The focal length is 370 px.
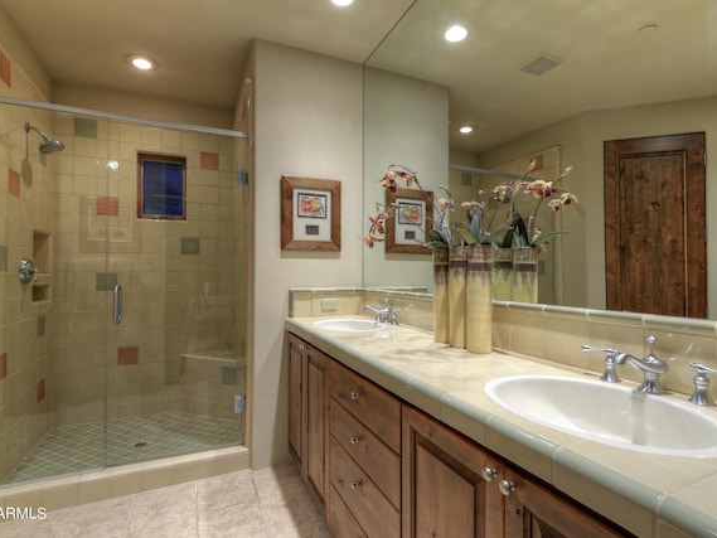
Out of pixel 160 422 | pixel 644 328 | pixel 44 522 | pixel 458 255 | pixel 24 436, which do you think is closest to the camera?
pixel 644 328

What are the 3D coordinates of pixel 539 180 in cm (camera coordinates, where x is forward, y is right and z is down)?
(122, 60, -29)

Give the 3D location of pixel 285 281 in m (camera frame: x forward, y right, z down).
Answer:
(2.18, -0.43, 0.07)

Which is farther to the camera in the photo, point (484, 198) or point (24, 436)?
point (24, 436)

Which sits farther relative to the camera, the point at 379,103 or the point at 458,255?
the point at 379,103

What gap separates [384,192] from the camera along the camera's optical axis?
2.26 meters

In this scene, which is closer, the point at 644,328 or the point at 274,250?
the point at 644,328

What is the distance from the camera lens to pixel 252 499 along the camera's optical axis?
1831mm

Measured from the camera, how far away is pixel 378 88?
2.29 m

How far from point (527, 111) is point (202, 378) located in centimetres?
252

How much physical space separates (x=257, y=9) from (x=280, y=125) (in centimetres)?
56

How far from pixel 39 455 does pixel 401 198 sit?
2475mm

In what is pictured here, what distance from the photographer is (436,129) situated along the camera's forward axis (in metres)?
1.85

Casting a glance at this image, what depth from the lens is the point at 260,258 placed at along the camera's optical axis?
212cm

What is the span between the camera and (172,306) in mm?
2647

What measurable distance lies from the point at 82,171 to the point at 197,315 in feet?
3.83

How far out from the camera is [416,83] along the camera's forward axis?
1.99 meters

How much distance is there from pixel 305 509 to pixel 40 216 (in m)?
2.27

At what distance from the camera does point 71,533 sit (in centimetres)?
159

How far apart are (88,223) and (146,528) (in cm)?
182

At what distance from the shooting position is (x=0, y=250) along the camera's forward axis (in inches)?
72.5

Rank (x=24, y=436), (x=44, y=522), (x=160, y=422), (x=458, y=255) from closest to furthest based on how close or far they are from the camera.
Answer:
(x=458, y=255), (x=44, y=522), (x=24, y=436), (x=160, y=422)

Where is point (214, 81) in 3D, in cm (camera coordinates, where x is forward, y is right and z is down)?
(266, -104, -136)
